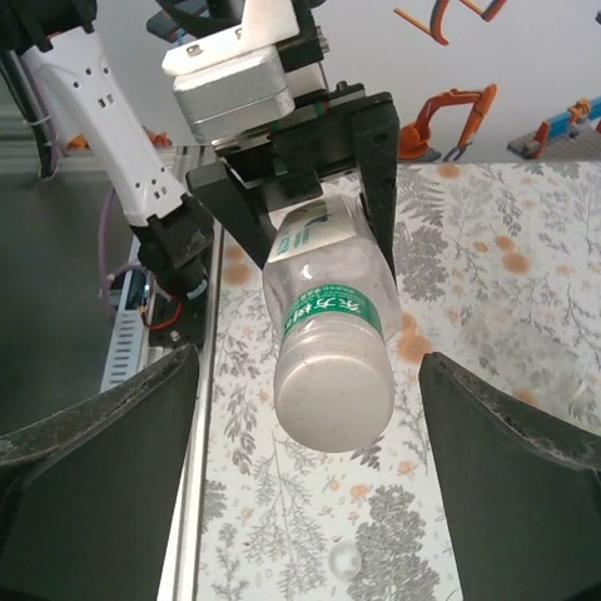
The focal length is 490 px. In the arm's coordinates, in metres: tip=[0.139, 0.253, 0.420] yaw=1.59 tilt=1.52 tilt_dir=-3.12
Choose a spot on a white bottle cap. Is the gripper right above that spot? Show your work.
White bottle cap: at (334, 387)
Going straight down, the gripper lands at: (308, 368)
Offset right in the image ≈ 0.009 m
Offset up in the image ≈ -0.003 m
Image right, in the arm's axes = (cos(yaw), sin(yaw)) = (cos(1.59), sin(1.59)) = (-0.019, 1.000)
Image up, in the arm's axes = (-sin(yaw), cos(yaw)) = (-1.000, -0.019)
Move = offset right · image right + offset up · image up = 0.009 · (-0.019, 1.000) + (-0.003) · (-1.000, -0.019) = (0.003, 0.009) m
Target = tip + move = (0.139, 0.253) + (0.003, 0.009) = (0.142, 0.262) m
Distance to move = √(0.003² + 0.009²) = 0.009 m
Lined up (within 0.02 m)? 0.009 < 0.02, so yes
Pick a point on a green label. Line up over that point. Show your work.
Green label: at (329, 297)
Going straight down, the gripper lands at: (308, 368)
Offset right in the image ≈ 0.008 m
Offset up in the image ≈ 0.040 m
Image right, in the arm's axes = (cos(yaw), sin(yaw)) = (cos(1.59), sin(1.59)) = (-0.019, 1.000)
Image up, in the arm's axes = (-sin(yaw), cos(yaw)) = (-1.000, -0.019)
Move = offset right · image right + offset up · image up = 0.008 · (-0.019, 1.000) + 0.040 · (-1.000, -0.019) = (-0.040, 0.007) m
Target = tip + move = (0.139, 0.253) + (-0.040, 0.007) = (0.099, 0.260) m
Distance to move = √((-0.040)² + 0.007²) = 0.041 m
Lined up already (within 0.02 m)? 0.041 ≥ 0.02, so no
